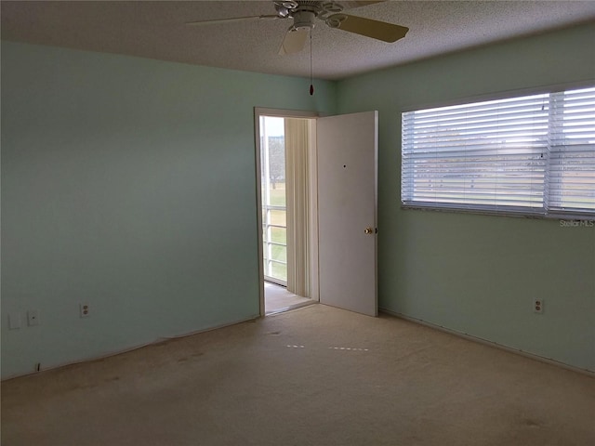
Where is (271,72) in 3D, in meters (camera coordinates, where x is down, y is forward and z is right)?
(-1.42, 4.29, -0.24)

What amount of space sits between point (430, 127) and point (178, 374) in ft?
9.61

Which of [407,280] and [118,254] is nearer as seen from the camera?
[118,254]

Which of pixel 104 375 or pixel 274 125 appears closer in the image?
pixel 104 375

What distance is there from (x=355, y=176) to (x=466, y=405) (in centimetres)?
234

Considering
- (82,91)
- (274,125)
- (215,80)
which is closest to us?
(82,91)

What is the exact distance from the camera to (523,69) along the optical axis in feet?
11.1

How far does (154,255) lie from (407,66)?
9.23 feet

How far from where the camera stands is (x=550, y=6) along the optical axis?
2.64m

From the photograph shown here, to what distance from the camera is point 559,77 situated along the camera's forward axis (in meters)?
3.19

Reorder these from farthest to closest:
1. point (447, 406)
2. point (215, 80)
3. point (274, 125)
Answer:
1. point (274, 125)
2. point (215, 80)
3. point (447, 406)

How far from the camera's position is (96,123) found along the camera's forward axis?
3.48 m

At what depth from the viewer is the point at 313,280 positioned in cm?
510

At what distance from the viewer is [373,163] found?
14.1 feet

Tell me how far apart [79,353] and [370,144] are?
3.05 m

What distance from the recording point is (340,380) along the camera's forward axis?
3189 mm

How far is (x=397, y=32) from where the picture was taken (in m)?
2.19

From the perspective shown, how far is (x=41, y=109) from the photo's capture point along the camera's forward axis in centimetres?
324

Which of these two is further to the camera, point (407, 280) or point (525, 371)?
point (407, 280)

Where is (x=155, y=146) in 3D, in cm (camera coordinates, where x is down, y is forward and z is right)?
(-64, 379, -118)

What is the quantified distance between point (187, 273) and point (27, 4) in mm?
2331

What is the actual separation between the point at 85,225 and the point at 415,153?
288cm

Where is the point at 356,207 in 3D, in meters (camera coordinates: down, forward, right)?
(-0.15, 4.50, 0.58)
